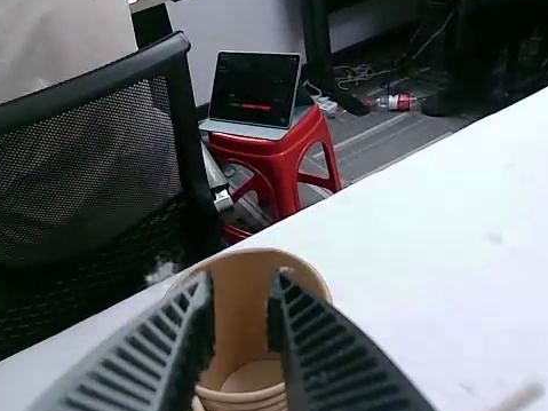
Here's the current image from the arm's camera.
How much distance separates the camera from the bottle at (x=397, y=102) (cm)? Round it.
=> Roughly 200 centimetres.
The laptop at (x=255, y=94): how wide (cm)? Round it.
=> Just about 24 centimetres.
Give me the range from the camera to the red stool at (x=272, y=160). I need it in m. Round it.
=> Roughly 1.15 metres.
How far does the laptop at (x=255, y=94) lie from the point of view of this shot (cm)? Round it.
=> Maybe 121 centimetres.
